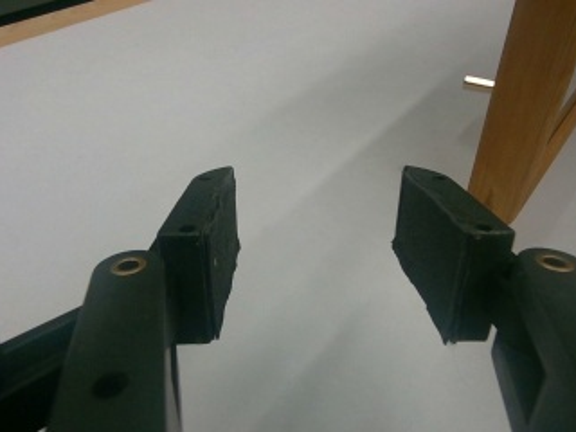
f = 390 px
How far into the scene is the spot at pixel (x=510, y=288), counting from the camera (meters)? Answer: 0.073 meters
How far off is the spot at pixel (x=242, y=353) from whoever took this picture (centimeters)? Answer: 14.2 centimeters
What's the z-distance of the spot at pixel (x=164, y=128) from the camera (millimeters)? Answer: 235 millimeters
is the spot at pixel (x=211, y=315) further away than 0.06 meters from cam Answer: Yes
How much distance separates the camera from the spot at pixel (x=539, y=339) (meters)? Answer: 0.061 meters
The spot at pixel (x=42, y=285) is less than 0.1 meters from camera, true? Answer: No
